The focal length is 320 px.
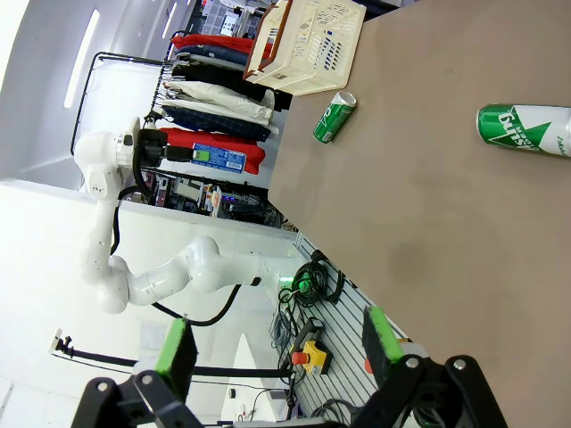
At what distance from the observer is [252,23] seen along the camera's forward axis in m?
6.616

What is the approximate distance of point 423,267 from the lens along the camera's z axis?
1.457 feet

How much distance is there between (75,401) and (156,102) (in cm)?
249.8

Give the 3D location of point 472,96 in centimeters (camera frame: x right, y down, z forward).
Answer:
(27.3, -18.1, 38.9)

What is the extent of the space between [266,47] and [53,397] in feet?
9.591

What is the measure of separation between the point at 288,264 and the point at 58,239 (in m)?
1.653

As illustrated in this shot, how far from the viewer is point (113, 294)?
0.844m

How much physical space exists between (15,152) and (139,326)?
1.717 metres

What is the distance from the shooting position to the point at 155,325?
7.062ft

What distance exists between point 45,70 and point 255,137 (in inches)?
78.11

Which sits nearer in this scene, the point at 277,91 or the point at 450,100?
the point at 450,100

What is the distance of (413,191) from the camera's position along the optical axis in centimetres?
49.1

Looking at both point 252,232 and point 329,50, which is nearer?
point 329,50

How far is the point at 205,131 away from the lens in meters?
2.106

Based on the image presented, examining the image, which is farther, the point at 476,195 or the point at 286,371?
the point at 286,371

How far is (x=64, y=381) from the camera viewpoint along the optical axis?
1898mm

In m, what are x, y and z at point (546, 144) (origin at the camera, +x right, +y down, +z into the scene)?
(0.266, -0.078, 0.243)

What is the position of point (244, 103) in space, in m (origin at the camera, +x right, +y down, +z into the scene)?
(-0.260, -0.745, 1.948)

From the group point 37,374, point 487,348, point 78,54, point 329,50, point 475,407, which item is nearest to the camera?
point 475,407

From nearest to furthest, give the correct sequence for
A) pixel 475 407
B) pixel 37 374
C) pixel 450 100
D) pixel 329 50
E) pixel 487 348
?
pixel 475 407
pixel 487 348
pixel 450 100
pixel 329 50
pixel 37 374

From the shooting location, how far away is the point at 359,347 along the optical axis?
29.94 inches

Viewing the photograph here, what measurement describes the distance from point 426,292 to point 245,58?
1878 mm

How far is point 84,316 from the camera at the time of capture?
6.281 ft
